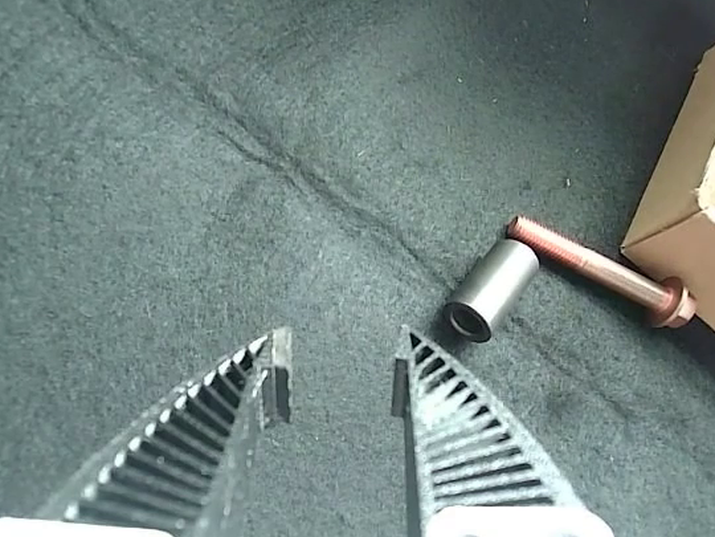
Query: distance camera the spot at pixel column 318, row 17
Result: ~226 mm
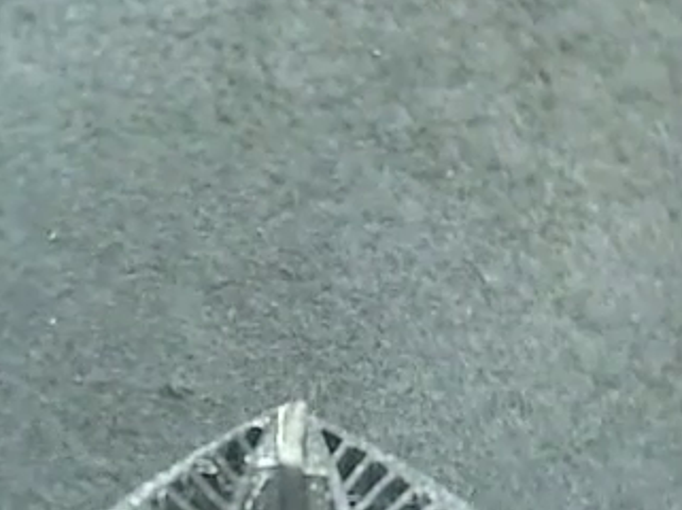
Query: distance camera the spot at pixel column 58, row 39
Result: ~166 mm
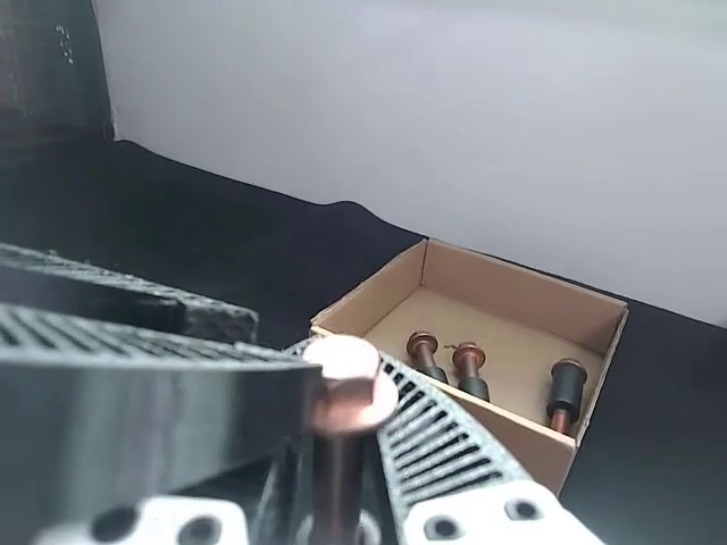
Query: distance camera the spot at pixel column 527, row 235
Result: ~463 mm
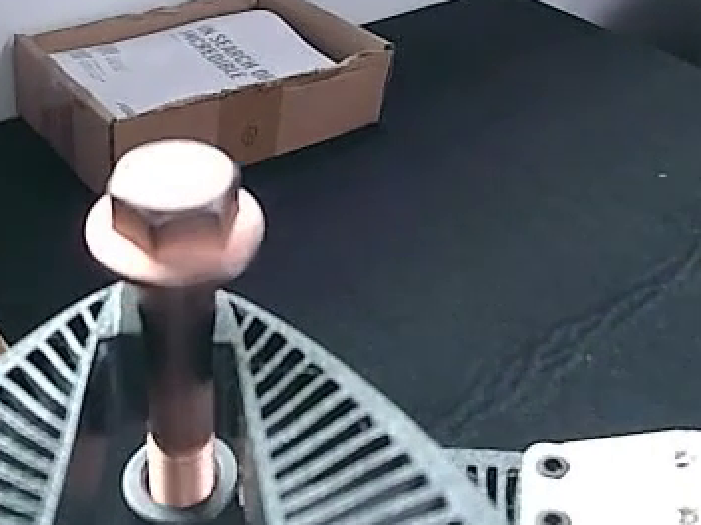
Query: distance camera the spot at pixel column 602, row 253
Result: ~557 mm
